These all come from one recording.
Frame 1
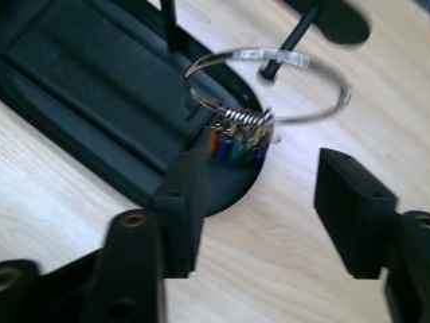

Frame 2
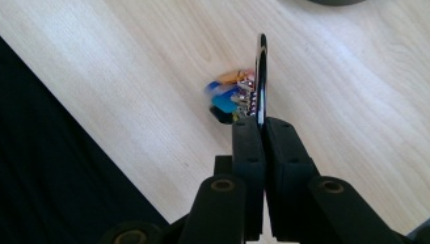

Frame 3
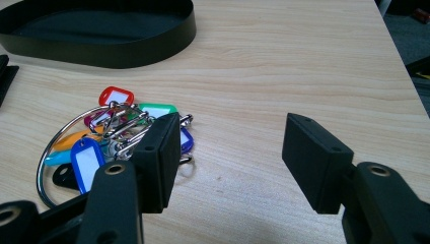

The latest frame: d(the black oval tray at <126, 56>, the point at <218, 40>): 11.2 centimetres
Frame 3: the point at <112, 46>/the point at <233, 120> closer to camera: The point at <233, 120>
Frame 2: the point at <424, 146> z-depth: 27.9 centimetres
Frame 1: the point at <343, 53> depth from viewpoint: 31.5 centimetres
